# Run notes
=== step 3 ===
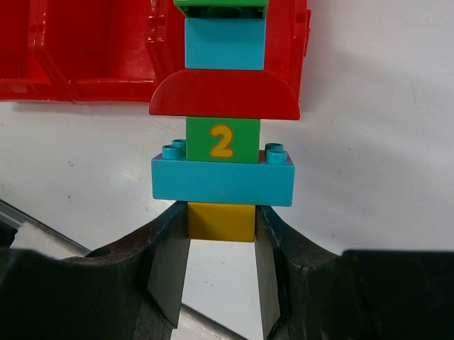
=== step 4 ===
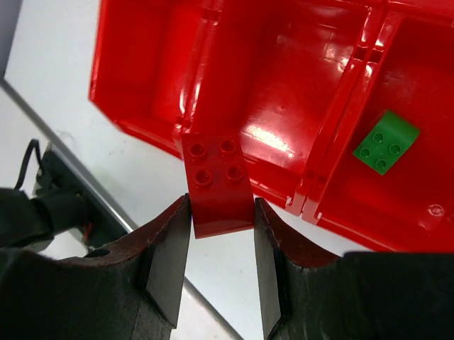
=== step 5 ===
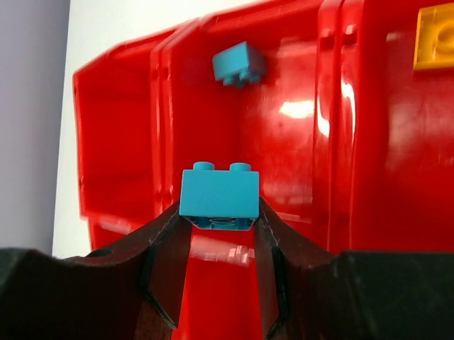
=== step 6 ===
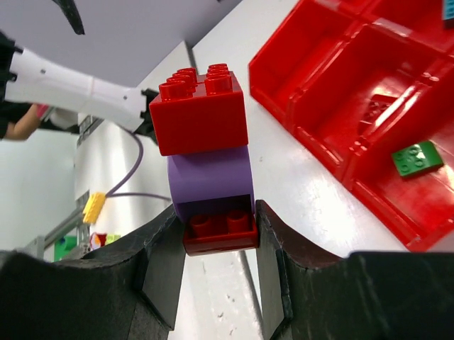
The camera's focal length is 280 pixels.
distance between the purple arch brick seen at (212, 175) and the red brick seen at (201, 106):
2.7 centimeters
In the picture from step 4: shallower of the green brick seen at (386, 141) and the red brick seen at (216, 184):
The red brick
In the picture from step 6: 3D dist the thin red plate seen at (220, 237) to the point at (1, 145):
259.1 centimeters
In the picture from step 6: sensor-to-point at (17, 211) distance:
198.7 centimeters
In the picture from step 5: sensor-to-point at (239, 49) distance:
19.9 centimeters
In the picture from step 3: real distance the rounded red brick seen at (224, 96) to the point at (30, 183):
35.0 centimeters
